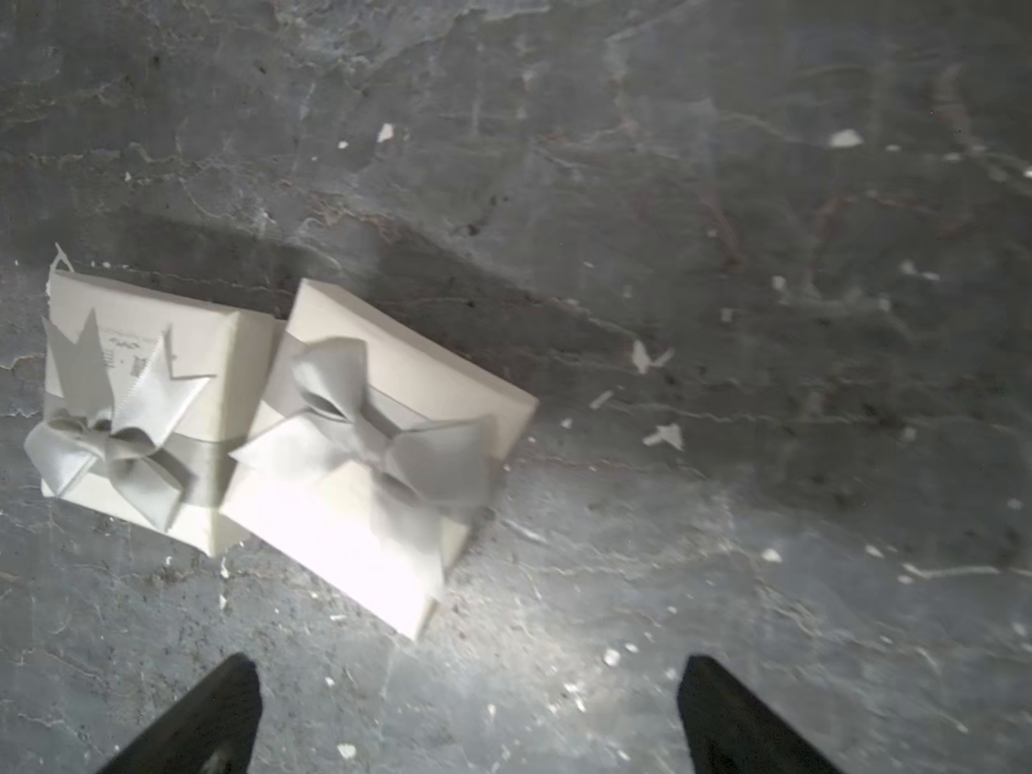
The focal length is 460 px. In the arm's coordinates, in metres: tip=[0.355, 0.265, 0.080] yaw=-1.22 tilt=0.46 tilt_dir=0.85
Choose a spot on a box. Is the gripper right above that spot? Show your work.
Box: pixel (315, 516)
Spot straight below the gripper: (536, 560)
Offset right in the picture: about -0.059 m
Offset up in the picture: about 0.020 m
Picture right, in the arm's axes = (cos(yaw), sin(yaw)) = (cos(-1.22), sin(-1.22)) = (0.344, -0.939)
Picture up, in the arm's axes = (-sin(yaw), cos(yaw)) = (0.939, 0.344)
Move = offset right * picture right + offset up * picture up = -0.059 * (0.344, -0.939) + 0.020 * (0.939, 0.344) = (-0.002, 0.062) m
Goal = tip + move = (0.355, 0.265) + (-0.002, 0.062) = (0.353, 0.327) m
Distance to move = sqrt((-0.002)^2 + 0.062^2) = 0.062 m
Lined up (within 0.02 m)? 0.062 >= 0.02, so no
